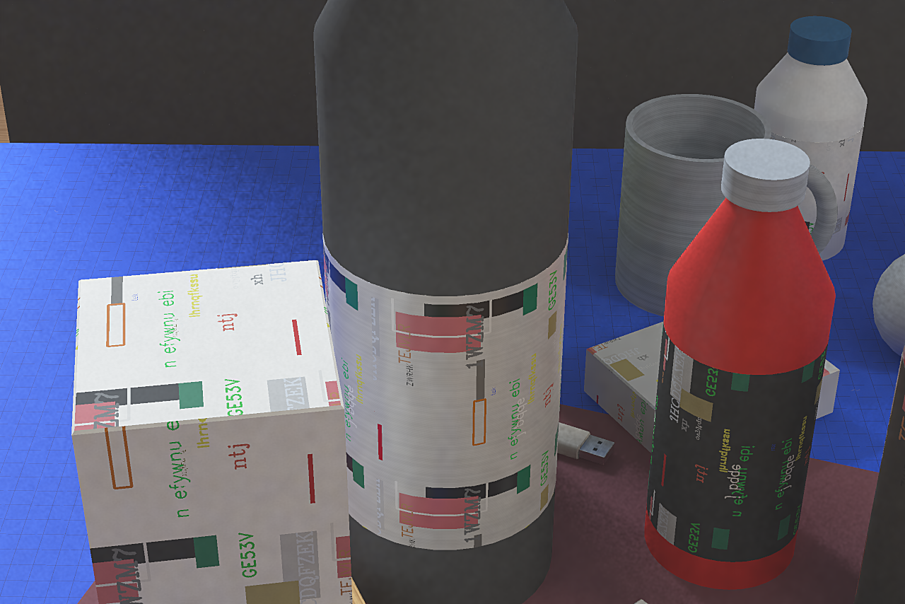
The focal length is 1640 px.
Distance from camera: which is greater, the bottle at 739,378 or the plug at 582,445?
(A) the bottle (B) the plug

(B)

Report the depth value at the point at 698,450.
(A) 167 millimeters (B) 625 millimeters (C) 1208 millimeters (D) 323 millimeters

(B)

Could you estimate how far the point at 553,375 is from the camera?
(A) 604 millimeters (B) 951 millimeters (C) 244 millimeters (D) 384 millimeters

(A)

